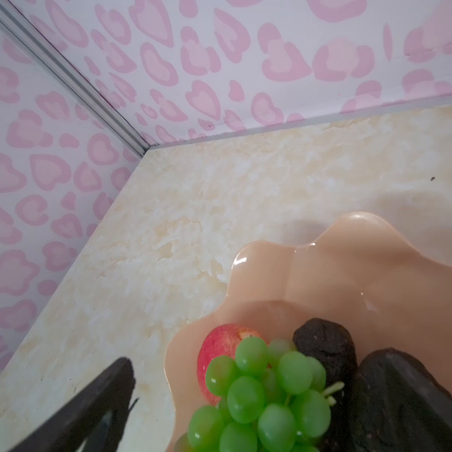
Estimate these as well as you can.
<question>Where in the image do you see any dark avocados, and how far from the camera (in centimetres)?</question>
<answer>(x=324, y=352), 16.2 cm</answer>
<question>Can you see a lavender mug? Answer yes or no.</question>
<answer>No</answer>
